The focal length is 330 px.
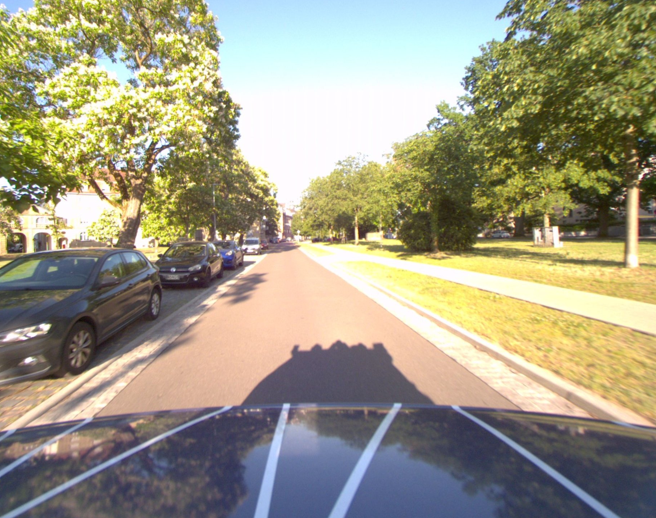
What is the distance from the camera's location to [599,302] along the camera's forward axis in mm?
7230

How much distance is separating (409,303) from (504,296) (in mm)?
2086

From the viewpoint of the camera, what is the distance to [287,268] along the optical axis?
17.0m

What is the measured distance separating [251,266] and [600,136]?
1599 cm

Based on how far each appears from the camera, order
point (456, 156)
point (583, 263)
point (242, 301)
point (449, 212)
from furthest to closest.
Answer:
1. point (449, 212)
2. point (456, 156)
3. point (583, 263)
4. point (242, 301)

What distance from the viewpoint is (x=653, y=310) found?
666 cm

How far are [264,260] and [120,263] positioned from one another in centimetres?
1999

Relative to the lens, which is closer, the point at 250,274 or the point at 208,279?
the point at 208,279

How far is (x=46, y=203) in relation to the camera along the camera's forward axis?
27.0 ft

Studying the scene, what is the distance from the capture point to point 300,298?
343 inches

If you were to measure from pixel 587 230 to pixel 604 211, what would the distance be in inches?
1358

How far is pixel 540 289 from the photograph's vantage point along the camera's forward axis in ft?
29.3

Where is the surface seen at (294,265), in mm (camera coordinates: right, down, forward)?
(-2074, 338, 18994)

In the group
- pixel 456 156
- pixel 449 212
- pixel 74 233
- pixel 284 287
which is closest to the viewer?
pixel 284 287

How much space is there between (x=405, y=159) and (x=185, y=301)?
46.9 ft

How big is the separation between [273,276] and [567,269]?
33.2ft

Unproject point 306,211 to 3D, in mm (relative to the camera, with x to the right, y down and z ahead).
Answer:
(-3990, -7934, 54439)

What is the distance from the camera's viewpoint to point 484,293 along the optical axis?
8324mm

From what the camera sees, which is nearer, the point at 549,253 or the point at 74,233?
the point at 549,253

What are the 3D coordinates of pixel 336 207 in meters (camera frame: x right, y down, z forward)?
(0.69, -5.67, 36.05)

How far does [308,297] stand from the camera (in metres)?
8.73

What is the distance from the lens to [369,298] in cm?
887
